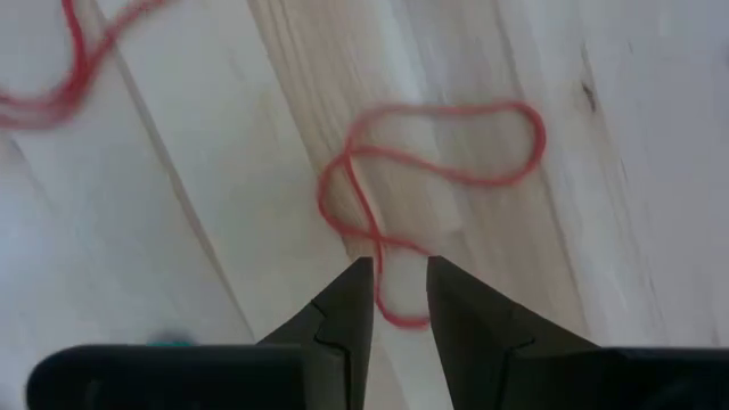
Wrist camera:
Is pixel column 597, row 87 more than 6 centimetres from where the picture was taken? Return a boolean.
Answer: True
